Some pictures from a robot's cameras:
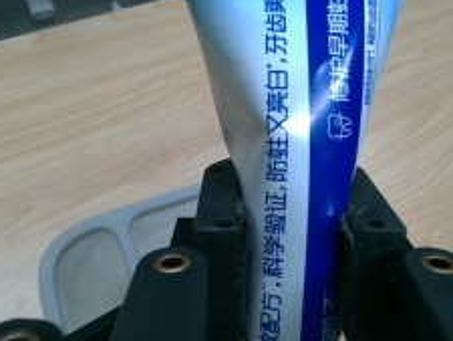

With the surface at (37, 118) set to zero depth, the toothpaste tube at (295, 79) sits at -27.8 cm.
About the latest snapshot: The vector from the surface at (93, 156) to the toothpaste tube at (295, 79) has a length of 28.8 cm.
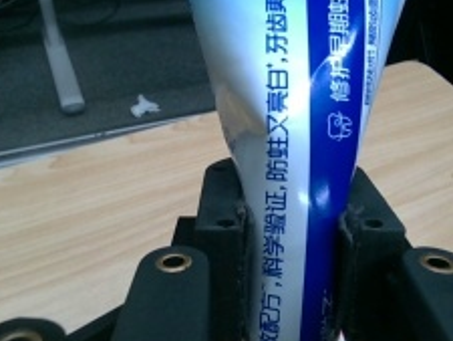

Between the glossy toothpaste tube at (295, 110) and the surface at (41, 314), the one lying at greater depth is the surface at (41, 314).
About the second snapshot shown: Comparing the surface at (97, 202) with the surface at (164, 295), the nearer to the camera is the surface at (164, 295).
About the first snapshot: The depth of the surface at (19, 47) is 39.1 cm.
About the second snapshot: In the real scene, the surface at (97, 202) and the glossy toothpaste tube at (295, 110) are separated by 31.9 cm, point to point.
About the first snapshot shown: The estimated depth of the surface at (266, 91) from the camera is 7.6 cm.
